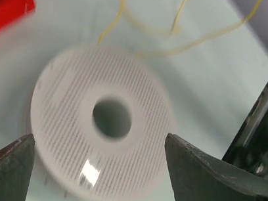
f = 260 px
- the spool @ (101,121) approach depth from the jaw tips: 13 centimeters
